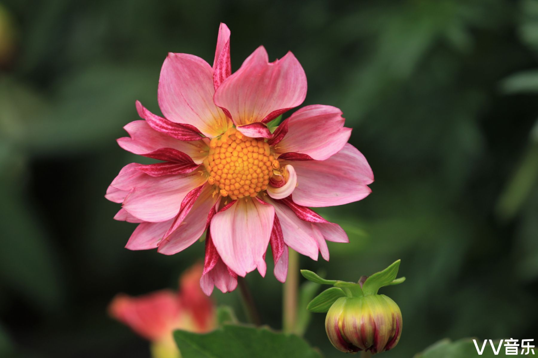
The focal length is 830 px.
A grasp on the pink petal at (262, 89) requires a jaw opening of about 1 in.
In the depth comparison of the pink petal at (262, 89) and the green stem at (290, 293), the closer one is the pink petal.
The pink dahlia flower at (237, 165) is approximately 3 in in width.
